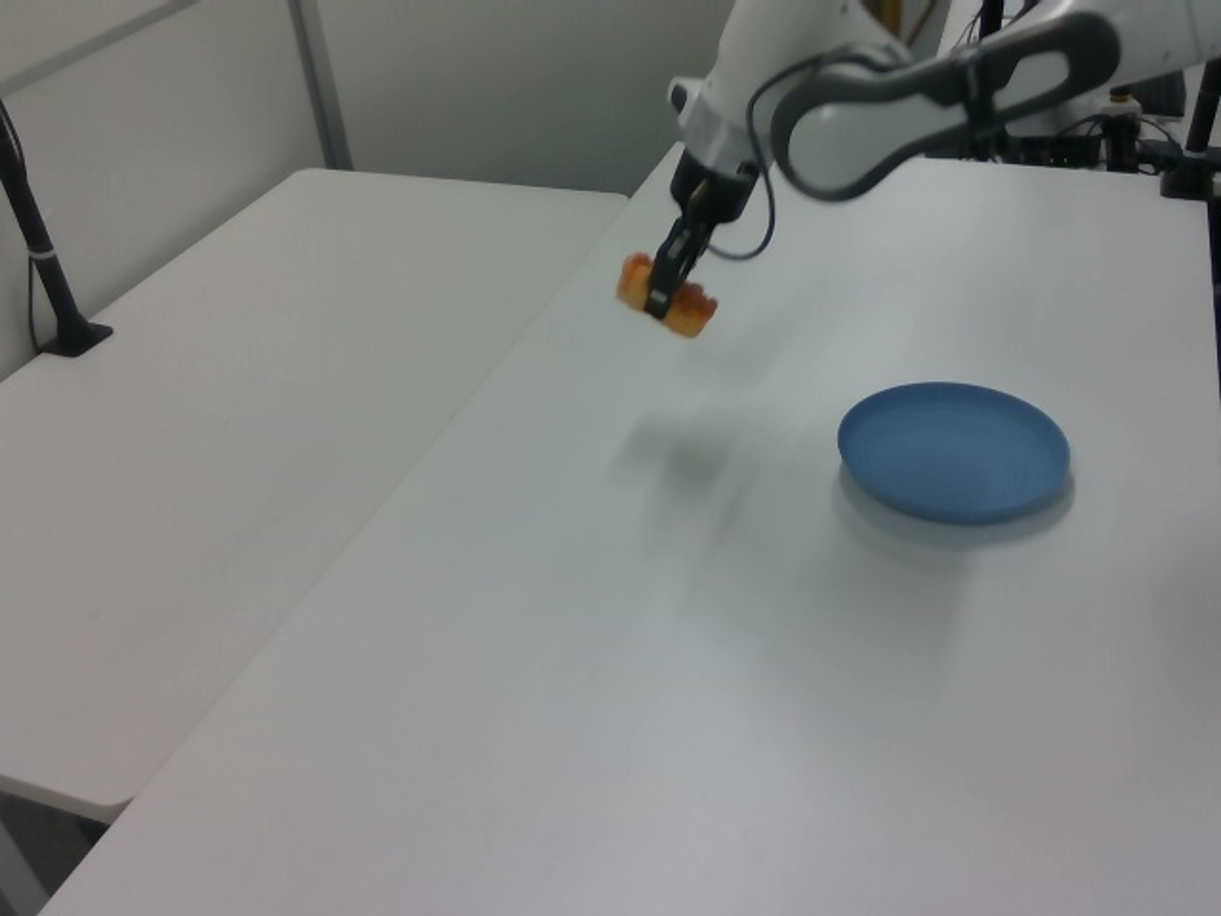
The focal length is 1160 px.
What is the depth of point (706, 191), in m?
1.07
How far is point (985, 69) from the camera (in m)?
0.86
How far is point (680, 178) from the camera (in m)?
1.08
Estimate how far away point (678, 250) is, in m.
1.09
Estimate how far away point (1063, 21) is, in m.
0.83
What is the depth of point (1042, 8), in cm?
85.3
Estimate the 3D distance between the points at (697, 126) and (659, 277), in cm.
15.4
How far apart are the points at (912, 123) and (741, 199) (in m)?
0.22
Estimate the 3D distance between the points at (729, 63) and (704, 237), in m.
0.18
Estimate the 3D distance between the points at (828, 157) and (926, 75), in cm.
9.2
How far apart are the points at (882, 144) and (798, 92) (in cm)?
7.9
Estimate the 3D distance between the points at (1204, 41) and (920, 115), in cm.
20.2
